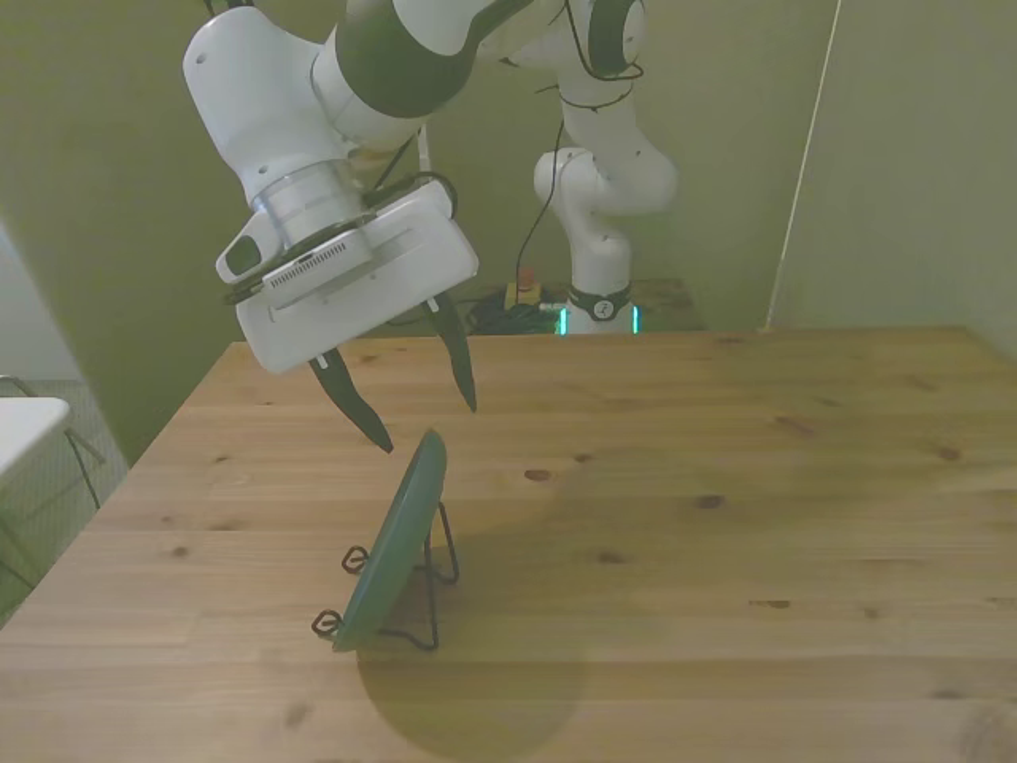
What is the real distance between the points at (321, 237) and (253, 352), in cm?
11.4
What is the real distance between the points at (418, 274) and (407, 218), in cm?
4.3
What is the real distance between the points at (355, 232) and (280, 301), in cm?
8.5
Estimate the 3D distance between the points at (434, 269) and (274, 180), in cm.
13.4
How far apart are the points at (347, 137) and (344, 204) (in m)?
0.079
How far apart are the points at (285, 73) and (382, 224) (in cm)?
12.8
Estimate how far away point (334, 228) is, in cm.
47.9
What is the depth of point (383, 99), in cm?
46.2
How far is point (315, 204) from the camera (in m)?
0.462
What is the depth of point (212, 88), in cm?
45.0
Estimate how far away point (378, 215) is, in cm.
48.3
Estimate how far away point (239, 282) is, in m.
0.498
